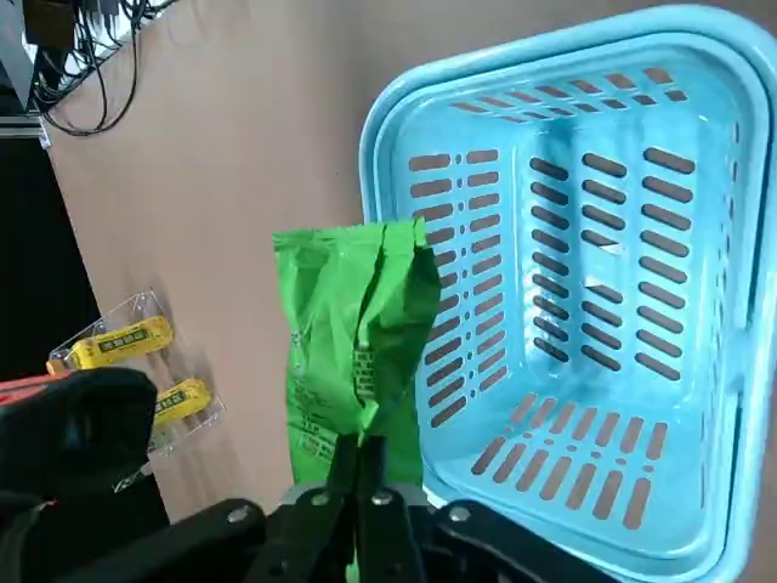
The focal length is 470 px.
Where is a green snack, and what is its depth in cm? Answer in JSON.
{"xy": [359, 286], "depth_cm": 14.2}
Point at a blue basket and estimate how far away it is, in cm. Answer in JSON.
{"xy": [586, 167], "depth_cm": 39.9}
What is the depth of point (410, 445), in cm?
15.4
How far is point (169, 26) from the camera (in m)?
0.709
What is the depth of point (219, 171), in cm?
73.1
